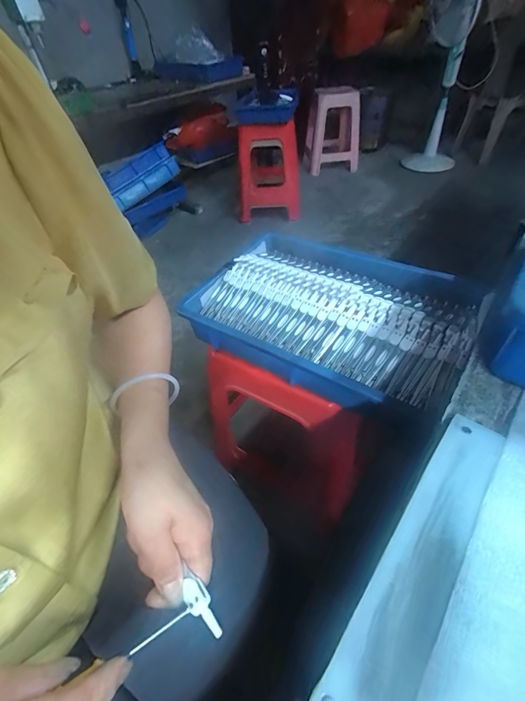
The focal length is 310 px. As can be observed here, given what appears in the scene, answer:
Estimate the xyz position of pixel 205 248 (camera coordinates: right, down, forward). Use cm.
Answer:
(-35.0, -62.3, 192.8)

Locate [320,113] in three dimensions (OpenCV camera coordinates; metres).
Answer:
(0.356, -1.464, 1.943)

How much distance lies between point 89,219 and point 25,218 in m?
0.047

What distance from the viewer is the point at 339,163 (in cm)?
218.6

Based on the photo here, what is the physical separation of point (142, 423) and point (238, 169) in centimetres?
179.2

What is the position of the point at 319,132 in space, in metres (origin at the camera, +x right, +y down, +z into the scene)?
(0.353, -1.342, 1.940)

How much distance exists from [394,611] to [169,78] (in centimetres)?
213.3

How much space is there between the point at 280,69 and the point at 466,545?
2.281 m

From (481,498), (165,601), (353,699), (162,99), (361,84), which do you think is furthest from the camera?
(361,84)

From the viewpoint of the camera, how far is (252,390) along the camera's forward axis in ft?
1.779

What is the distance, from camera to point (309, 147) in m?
2.073

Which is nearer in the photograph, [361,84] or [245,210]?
[245,210]

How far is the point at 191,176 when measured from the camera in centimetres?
183.5

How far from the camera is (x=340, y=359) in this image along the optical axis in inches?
17.78

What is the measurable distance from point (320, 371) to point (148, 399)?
0.706 feet

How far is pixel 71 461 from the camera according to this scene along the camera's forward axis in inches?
8.92

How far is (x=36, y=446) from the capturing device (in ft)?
0.645

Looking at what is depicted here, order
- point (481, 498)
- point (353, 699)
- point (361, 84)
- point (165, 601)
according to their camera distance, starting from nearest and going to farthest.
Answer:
point (353, 699), point (481, 498), point (165, 601), point (361, 84)

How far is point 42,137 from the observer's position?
0.192m

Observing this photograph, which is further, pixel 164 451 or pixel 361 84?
pixel 361 84

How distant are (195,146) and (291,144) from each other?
59.0 cm

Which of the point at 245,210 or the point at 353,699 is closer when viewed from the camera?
the point at 353,699

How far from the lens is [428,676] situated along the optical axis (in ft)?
0.479
